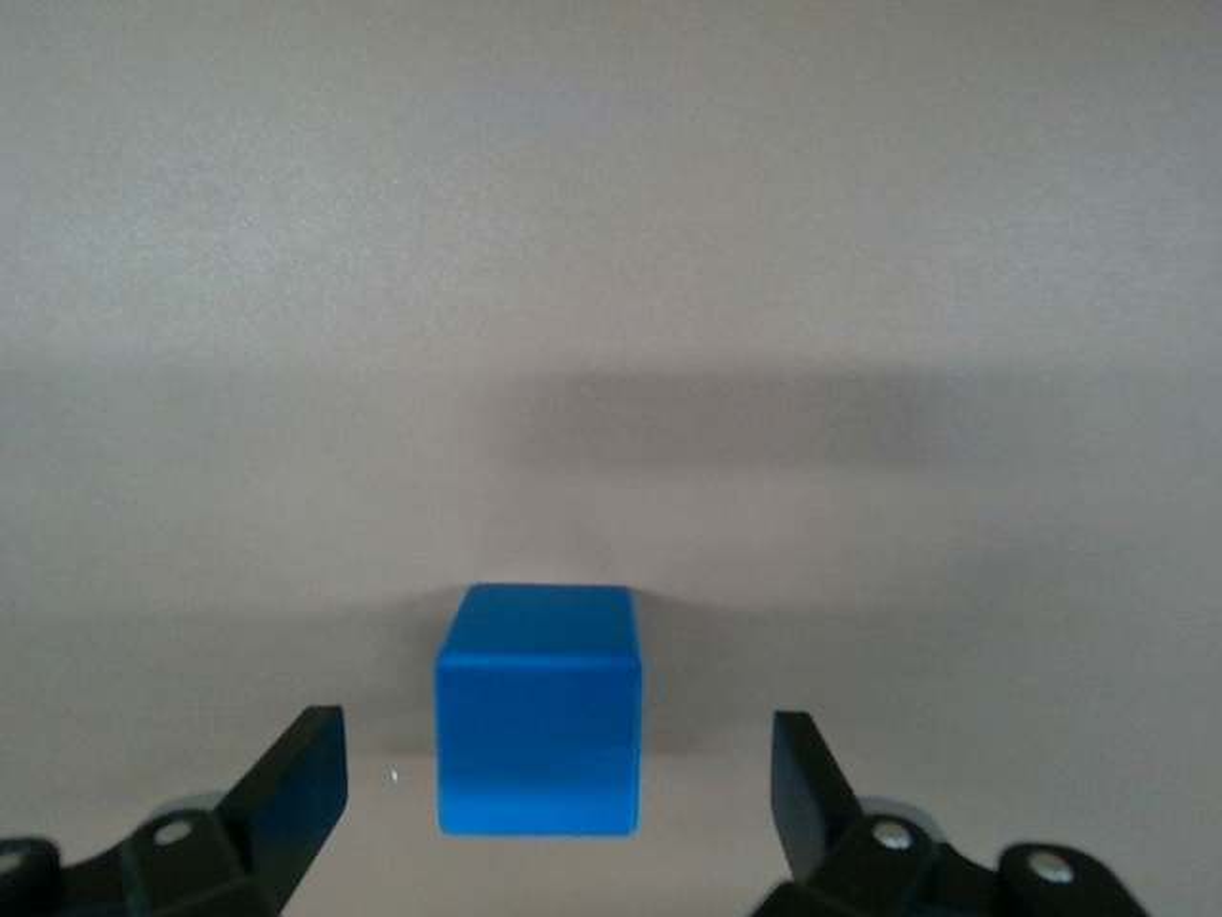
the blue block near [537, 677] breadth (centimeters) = 4.9
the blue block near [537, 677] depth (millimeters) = 176
